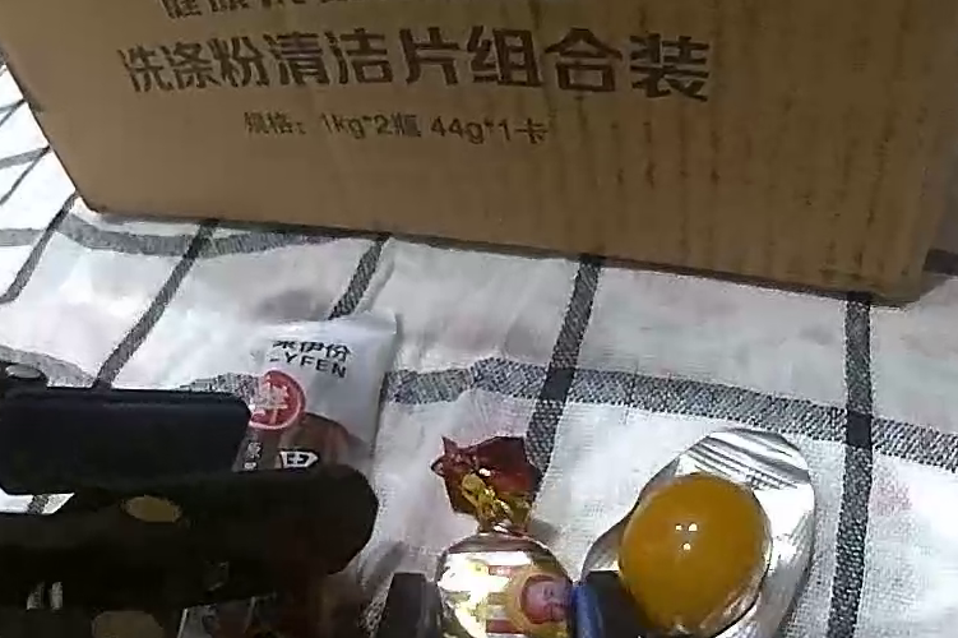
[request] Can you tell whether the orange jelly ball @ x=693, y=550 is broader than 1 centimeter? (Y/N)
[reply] Y
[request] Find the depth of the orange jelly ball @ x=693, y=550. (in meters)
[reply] 0.119 meters
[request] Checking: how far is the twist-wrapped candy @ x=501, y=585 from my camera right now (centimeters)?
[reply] 11.9 centimeters
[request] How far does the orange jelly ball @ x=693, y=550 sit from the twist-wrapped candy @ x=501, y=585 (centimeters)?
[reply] 3.0 centimeters
